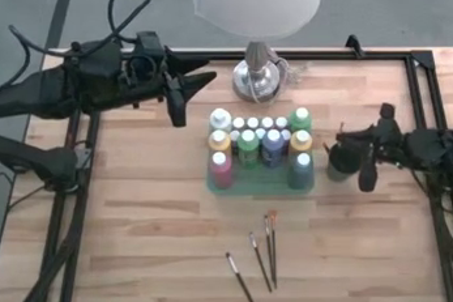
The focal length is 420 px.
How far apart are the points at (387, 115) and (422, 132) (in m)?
0.12
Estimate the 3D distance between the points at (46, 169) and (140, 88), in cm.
37.6
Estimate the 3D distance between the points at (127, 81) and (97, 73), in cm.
8.5
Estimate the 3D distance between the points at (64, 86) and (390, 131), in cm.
57.3
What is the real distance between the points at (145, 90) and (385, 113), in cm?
49.6
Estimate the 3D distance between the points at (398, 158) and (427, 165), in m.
0.06
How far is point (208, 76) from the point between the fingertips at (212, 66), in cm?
3.1
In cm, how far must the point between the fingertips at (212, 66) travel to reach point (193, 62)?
3.3
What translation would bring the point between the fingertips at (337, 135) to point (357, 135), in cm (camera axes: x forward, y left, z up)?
-2.5, -3.6, 0.1
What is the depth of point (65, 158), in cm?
91.7
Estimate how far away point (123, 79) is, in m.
0.65
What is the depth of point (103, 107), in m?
0.65
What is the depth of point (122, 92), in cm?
64.5
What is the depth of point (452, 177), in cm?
90.4
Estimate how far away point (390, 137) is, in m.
0.78
